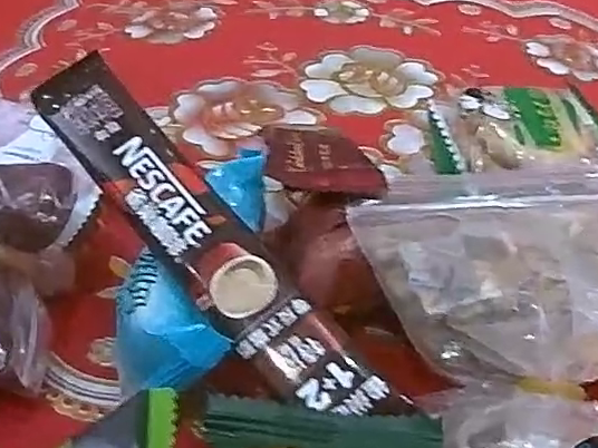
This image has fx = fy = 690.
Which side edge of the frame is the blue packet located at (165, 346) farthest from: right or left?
Right.

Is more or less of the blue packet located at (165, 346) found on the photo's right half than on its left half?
Less.

